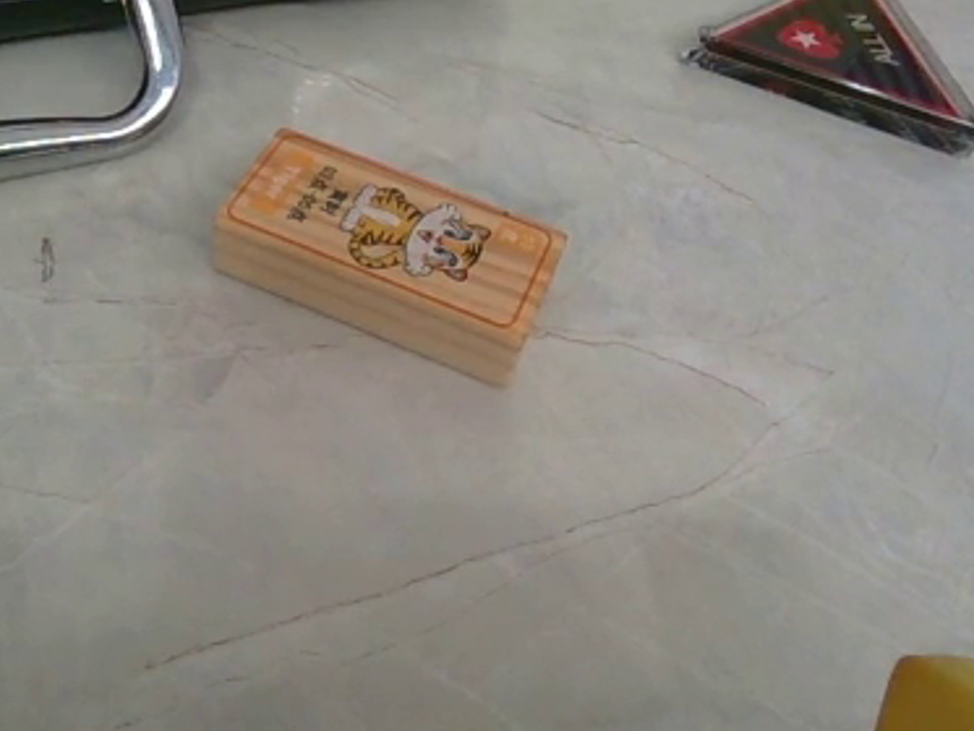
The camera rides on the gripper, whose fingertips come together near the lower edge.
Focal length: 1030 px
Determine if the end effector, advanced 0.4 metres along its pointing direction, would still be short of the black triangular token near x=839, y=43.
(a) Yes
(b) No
b
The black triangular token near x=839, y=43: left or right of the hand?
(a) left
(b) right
b
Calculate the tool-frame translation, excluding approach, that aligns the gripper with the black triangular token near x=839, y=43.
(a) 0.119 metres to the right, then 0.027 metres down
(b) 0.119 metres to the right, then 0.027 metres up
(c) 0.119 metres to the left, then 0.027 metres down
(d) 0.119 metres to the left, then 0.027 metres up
b
